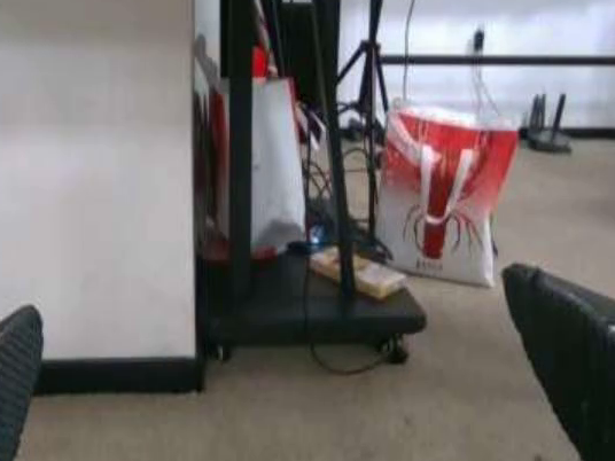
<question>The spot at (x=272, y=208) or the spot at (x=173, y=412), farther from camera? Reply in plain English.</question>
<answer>Of the spot at (x=272, y=208) and the spot at (x=173, y=412), the more distant from the viewpoint is the spot at (x=272, y=208).</answer>
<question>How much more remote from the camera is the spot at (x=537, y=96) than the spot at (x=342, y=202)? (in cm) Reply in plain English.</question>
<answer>The camera's distance to the spot at (x=537, y=96) is greater than its distance to the spot at (x=342, y=202) by 208.5 cm.</answer>
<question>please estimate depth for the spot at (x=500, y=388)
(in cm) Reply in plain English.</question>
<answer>In this image, the depth of the spot at (x=500, y=388) is roughly 101.3 cm.</answer>
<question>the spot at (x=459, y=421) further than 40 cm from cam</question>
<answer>yes</answer>
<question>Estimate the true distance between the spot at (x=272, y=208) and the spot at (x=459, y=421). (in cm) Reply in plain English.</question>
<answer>Straight-line distance, the spot at (x=272, y=208) to the spot at (x=459, y=421): 44.0 cm.</answer>
